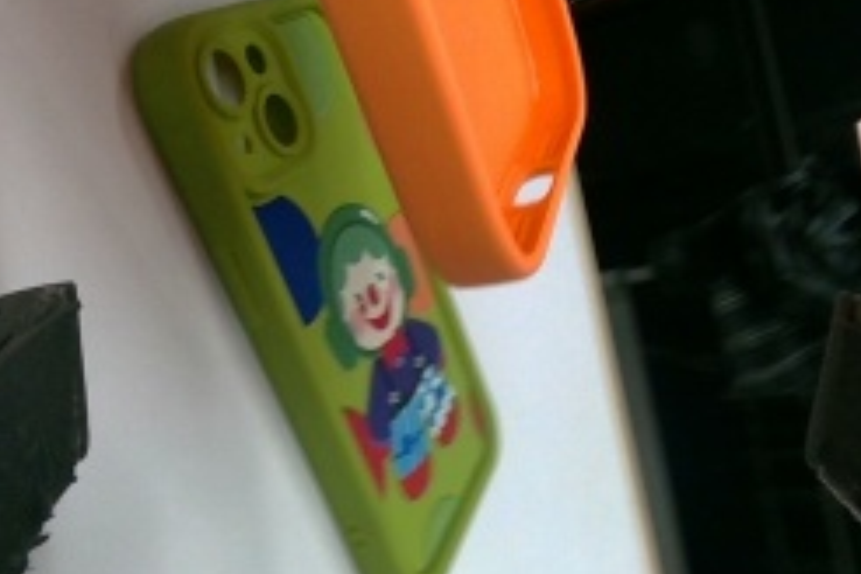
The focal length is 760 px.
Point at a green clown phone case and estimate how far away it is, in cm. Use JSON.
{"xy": [250, 110], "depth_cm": 16.4}
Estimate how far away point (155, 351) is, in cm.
14.5
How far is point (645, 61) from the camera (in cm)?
138.6
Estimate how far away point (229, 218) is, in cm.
15.7
